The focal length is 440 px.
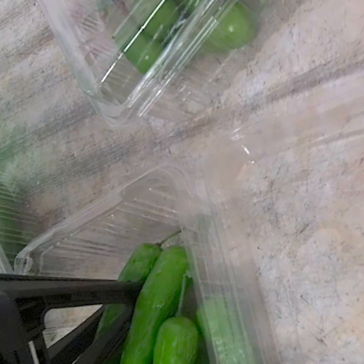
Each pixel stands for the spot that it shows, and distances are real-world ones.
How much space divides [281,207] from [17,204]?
0.241m

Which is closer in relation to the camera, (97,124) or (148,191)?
(148,191)

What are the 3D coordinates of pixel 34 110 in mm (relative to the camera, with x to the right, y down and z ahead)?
(-112, -50, 394)

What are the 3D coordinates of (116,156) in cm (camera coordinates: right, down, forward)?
(-4.1, -1.5, 32.1)

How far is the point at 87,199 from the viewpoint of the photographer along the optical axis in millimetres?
335

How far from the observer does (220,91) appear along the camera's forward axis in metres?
0.270

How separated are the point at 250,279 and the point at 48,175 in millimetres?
197

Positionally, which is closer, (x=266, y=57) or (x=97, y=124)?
(x=266, y=57)

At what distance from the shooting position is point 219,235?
25.2 centimetres

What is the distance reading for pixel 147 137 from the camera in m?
0.305

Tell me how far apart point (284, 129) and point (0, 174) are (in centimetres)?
26.8

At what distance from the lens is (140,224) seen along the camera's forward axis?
29.6 cm

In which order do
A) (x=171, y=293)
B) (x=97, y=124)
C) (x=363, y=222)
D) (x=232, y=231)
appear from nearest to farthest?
1. (x=363, y=222)
2. (x=171, y=293)
3. (x=232, y=231)
4. (x=97, y=124)

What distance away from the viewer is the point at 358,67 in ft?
0.700

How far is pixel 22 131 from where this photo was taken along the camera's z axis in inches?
15.82

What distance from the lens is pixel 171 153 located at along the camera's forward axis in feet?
0.945
